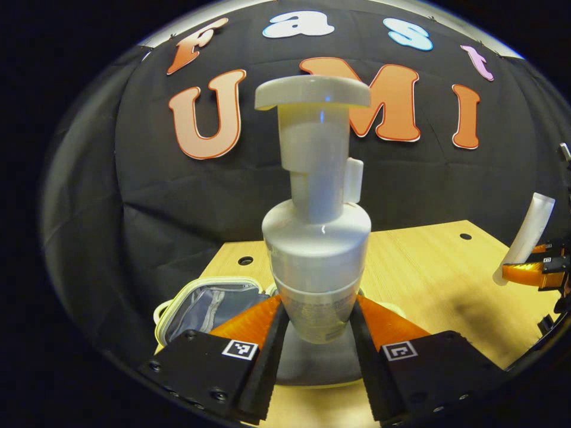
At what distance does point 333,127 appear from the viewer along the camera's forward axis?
0.059m

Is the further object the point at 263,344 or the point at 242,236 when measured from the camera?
the point at 242,236

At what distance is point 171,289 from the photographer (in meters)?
0.675

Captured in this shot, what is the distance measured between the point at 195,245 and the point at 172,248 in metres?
0.115

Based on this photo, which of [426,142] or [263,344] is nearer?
[263,344]

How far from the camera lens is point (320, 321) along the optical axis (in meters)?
0.098

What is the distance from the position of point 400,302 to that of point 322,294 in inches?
17.29

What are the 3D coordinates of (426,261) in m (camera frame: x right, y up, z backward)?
(0.443, -0.176, -0.463)

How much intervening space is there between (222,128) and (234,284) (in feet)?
1.611

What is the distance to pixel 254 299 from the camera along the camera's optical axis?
0.367 metres

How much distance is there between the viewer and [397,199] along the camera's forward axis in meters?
0.578

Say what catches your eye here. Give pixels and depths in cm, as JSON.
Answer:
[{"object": "pale pump bottle", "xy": [316, 238], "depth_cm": 7.4}, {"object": "desk", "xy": [433, 261], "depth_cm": 44.9}]

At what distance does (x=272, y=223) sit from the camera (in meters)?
0.085

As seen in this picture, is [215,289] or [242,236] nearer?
[215,289]

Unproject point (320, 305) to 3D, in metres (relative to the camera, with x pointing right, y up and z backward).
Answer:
(0.016, -0.054, -0.086)

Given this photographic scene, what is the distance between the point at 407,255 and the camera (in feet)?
1.694

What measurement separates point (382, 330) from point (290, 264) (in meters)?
0.072

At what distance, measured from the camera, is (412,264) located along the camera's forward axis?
47.3cm
